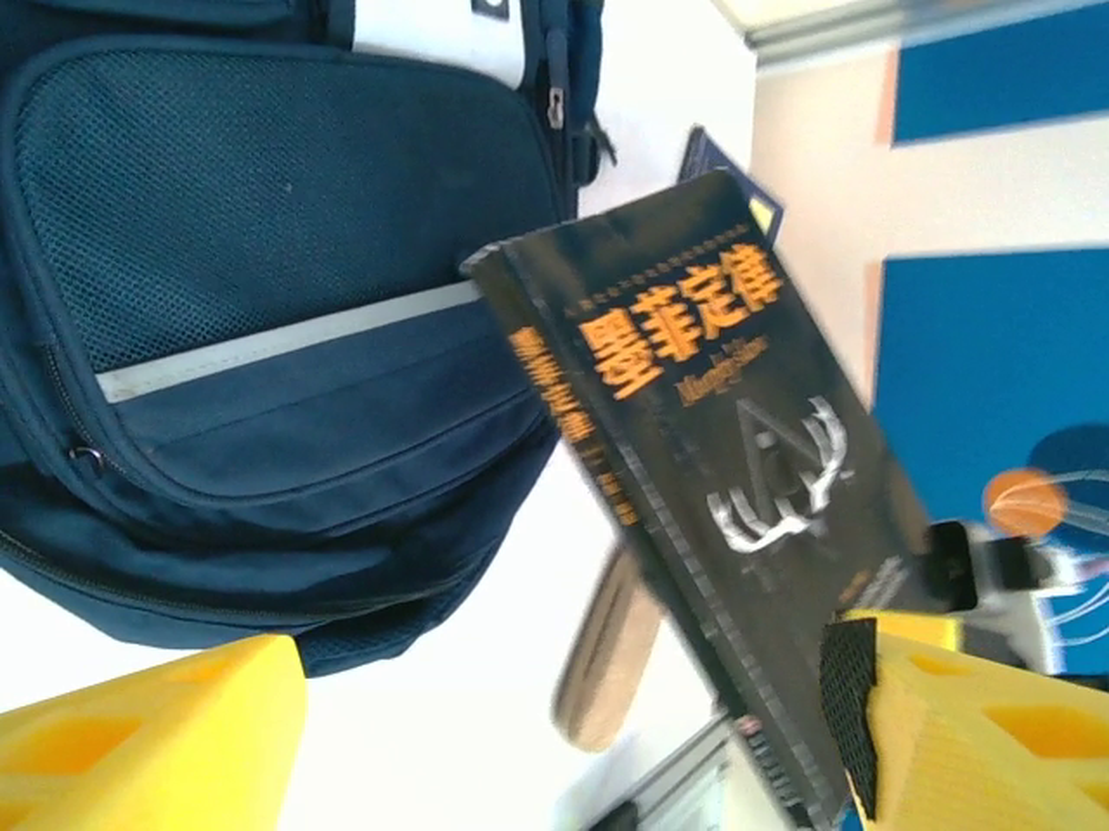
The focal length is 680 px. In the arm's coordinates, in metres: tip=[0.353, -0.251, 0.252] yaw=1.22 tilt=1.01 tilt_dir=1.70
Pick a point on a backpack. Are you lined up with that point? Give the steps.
Backpack: pixel (274, 425)
Spot straight below the gripper: (52, 503)
Gap right in the image ≈ 0.066 m
Gap up in the image ≈ 0.021 m
Image right, in the arm's axes = (cos(yaw), sin(yaw)) = (cos(1.22), sin(1.22)) = (0.344, 0.939)
Image up, in the arm's axes = (-sin(yaw), cos(yaw)) = (-0.939, 0.344)
Move = gap right × image right + gap up × image up = 0.066 × (0.344, 0.939) + 0.021 × (-0.939, 0.344) = (0.003, 0.069) m
Target = tip + move = (0.353, -0.251) + (0.003, 0.069) = (0.356, -0.182) m
Length of the move = √(0.003² + 0.069²) = 0.069 m
Lined up (within 0.02 m)? 0.069 ≥ 0.02, so no
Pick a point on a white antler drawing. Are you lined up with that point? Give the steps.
White antler drawing: pixel (825, 428)
Spot straight below the gripper: (52, 503)
Gap right in the image ≈ 0.213 m
Gap up in the image ≈ 0.014 m
Image right, in the arm's axes = (cos(yaw), sin(yaw)) = (cos(1.22), sin(1.22)) = (0.344, 0.939)
Image up, in the arm's axes = (-sin(yaw), cos(yaw)) = (-0.939, 0.344)
Move = gap right × image right + gap up × image up = 0.213 × (0.344, 0.939) + 0.014 × (-0.939, 0.344) = (0.060, 0.205) m
Target = tip + move = (0.353, -0.251) + (0.060, 0.205) = (0.413, -0.046) m
Length of the move = √(0.060² + 0.205²) = 0.214 m
Lined up (within 0.02 m)? 0.214 ≥ 0.02, so no
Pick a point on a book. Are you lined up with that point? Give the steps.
Book: pixel (667, 341)
Spot straight below the gripper: (52, 503)
Gap right in the image ≈ 0.139 m
Gap up in the image ≈ 0.049 m
Image right, in the arm's axes = (cos(yaw), sin(yaw)) = (cos(1.22), sin(1.22)) = (0.344, 0.939)
Image up, in the arm's axes = (-sin(yaw), cos(yaw)) = (-0.939, 0.344)
Move = gap right × image right + gap up × image up = 0.139 × (0.344, 0.939) + 0.049 × (-0.939, 0.344) = (0.002, 0.147) m
Target = tip + move = (0.353, -0.251) + (0.002, 0.147) = (0.355, -0.104) m
Length of the move = √(0.002² + 0.147²) = 0.147 m
Lined up (within 0.02 m)? 0.147 ≥ 0.02, so no
